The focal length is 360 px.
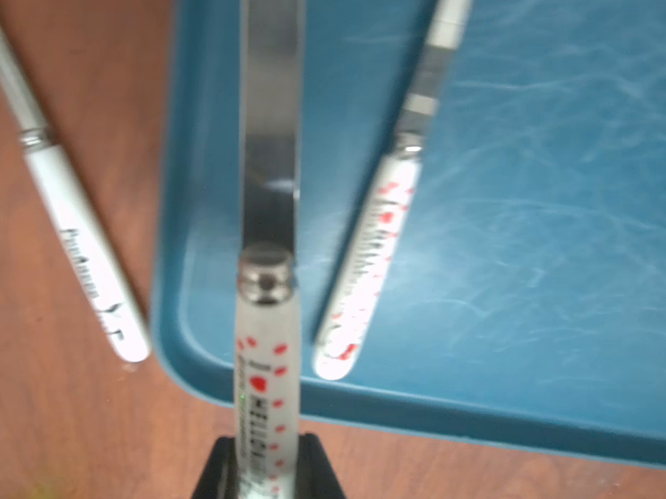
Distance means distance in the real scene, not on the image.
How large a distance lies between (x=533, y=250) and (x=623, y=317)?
5.5 cm

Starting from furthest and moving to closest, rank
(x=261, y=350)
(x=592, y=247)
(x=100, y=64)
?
(x=592, y=247)
(x=100, y=64)
(x=261, y=350)

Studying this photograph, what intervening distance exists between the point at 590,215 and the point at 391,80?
8.2 centimetres

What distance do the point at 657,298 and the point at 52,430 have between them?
0.856ft

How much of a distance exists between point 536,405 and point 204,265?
0.161 metres

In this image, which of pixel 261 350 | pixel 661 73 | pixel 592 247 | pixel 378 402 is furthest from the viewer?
pixel 378 402

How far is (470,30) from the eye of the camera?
10.0 cm

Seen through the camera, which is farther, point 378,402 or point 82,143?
point 378,402

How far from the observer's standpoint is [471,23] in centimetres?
9.9

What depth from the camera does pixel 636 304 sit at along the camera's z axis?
0.528 ft

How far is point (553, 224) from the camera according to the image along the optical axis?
13.6 centimetres

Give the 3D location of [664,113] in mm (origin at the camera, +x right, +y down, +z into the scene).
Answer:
(94, -38, 122)

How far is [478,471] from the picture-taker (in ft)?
0.700

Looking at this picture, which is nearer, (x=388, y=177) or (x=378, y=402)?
(x=388, y=177)

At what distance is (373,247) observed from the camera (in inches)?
4.56

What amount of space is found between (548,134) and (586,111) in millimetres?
11

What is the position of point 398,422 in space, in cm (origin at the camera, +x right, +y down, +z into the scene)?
(2.7, 7.2, 17.2)

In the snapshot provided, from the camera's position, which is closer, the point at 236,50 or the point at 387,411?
the point at 236,50

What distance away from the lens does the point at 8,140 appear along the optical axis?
9.3 centimetres

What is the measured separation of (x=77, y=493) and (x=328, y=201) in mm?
204

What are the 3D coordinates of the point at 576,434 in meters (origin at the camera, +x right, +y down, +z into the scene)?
(0.115, 0.083, 0.202)

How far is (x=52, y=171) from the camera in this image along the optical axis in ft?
0.311

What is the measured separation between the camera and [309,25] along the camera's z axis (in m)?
0.092
